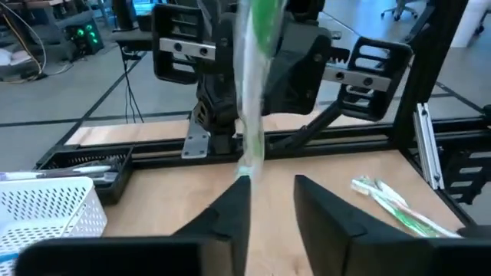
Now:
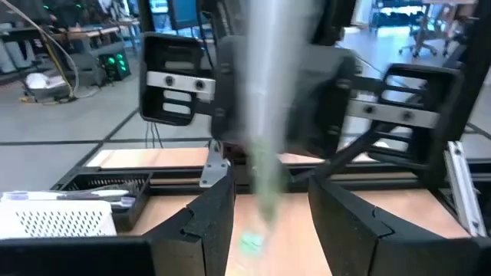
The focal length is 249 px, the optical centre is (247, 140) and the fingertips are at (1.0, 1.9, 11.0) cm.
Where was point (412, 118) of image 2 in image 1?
[370, 83]
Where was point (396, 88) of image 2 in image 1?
[364, 56]
